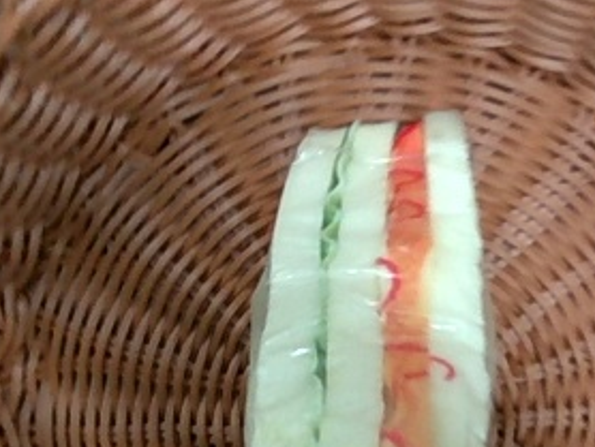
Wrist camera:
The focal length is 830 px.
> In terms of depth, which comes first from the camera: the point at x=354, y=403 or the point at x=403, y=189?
I'd say the point at x=354, y=403.
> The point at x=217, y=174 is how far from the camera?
The point at x=217, y=174 sits about 25.4 cm away.
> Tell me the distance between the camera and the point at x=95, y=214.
I'd say 25.7 cm.
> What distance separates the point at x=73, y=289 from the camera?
Close to 26.0 cm.
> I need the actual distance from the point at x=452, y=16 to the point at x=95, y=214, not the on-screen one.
It's about 12.0 cm.
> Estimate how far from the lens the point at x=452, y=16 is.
Roughly 23.2 cm.
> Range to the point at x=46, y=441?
The depth is 26.5 cm.
